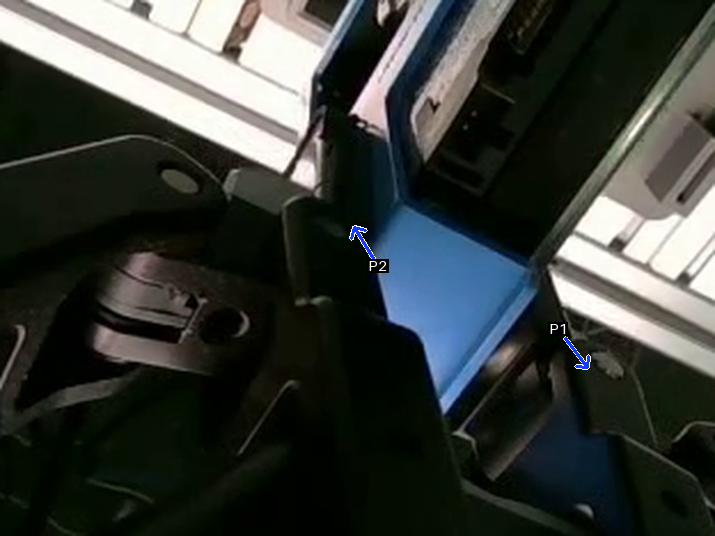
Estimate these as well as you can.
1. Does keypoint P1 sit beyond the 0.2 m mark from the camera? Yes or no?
no
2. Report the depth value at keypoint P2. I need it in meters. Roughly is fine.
about 0.12 m
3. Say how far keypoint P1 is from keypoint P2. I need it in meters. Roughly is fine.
about 0.04 m
